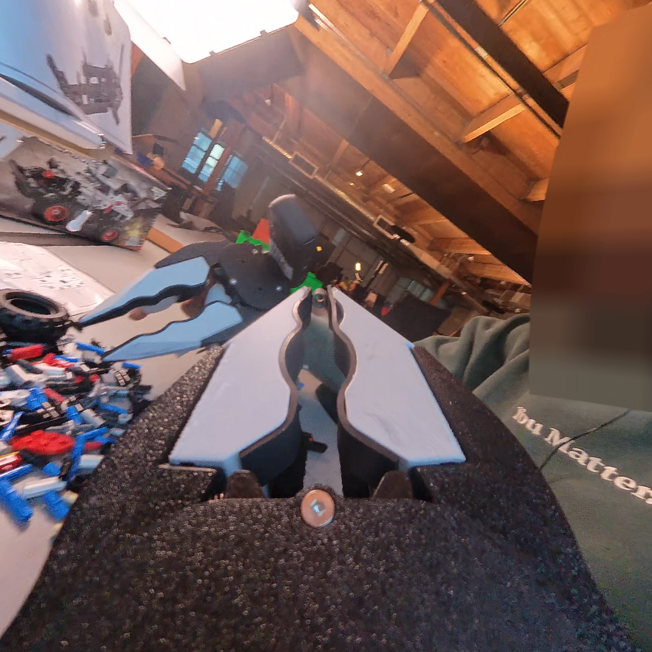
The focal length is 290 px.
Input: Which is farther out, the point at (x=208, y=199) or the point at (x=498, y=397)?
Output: the point at (x=208, y=199)
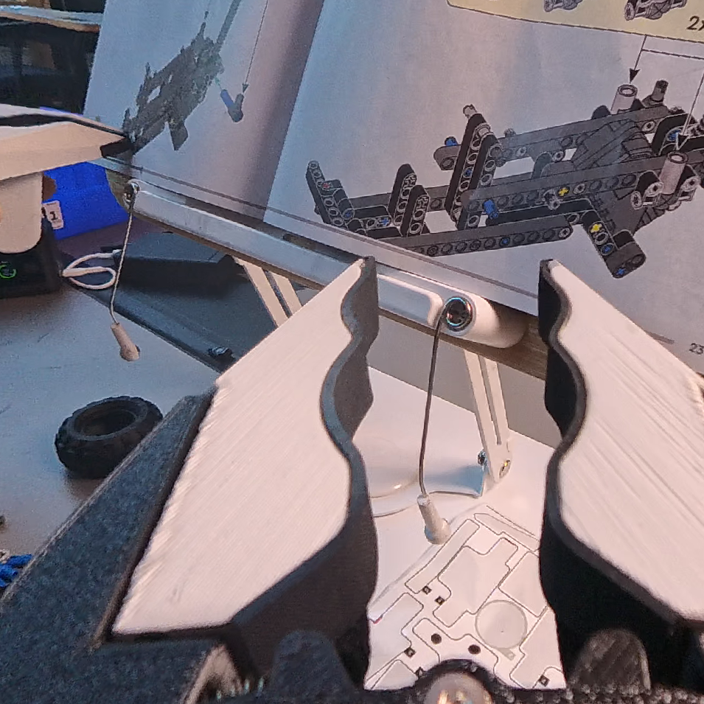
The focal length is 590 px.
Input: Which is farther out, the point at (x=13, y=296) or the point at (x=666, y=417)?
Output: the point at (x=13, y=296)
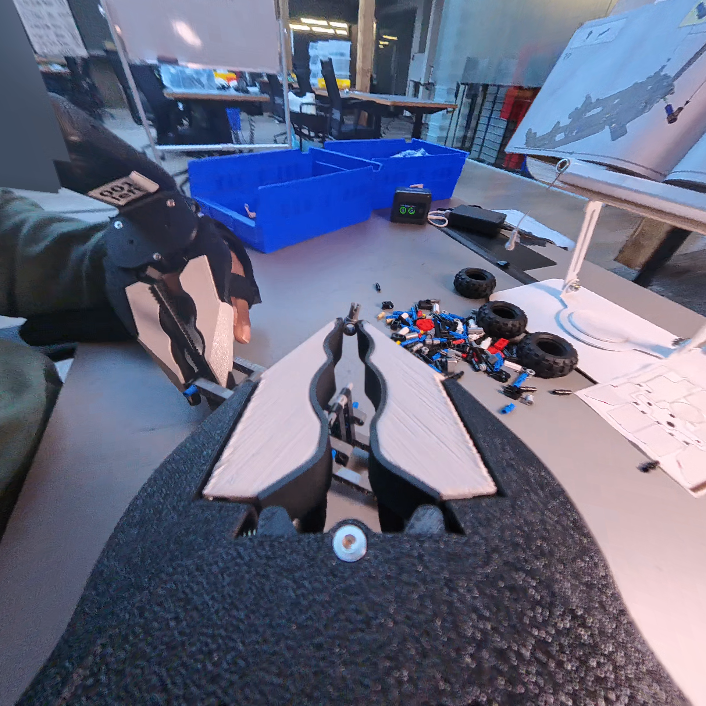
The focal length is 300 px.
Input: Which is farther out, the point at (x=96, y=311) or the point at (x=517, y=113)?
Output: the point at (x=517, y=113)
